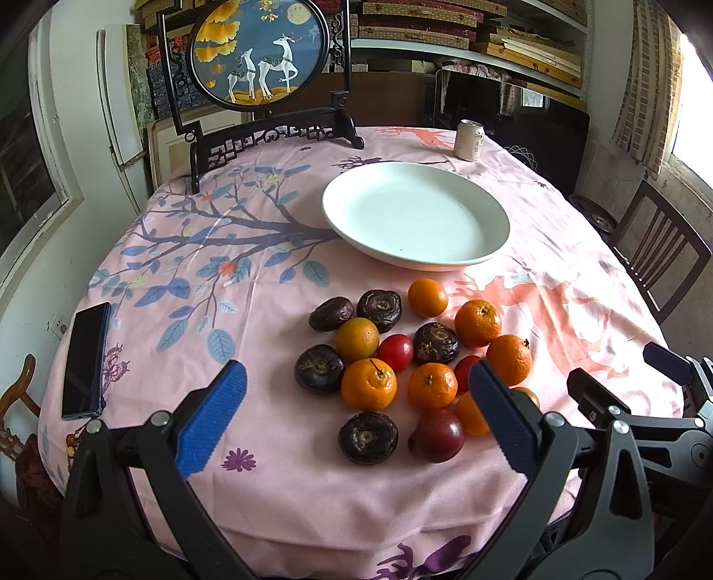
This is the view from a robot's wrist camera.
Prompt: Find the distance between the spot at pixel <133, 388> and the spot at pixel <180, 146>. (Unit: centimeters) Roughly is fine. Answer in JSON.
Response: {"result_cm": 138}

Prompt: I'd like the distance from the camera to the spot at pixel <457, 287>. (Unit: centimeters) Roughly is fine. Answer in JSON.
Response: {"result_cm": 29}

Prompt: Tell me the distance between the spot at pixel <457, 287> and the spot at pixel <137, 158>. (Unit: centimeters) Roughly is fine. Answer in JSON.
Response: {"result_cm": 161}

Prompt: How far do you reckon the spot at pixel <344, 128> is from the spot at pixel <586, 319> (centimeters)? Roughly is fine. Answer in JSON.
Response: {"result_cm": 61}

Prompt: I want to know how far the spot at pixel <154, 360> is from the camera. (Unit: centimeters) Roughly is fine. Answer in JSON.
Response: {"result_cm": 21}

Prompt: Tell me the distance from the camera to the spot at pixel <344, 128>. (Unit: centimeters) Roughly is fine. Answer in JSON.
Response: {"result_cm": 58}

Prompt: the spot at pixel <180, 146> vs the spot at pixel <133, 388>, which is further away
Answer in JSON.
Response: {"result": "spot at pixel <180, 146>"}

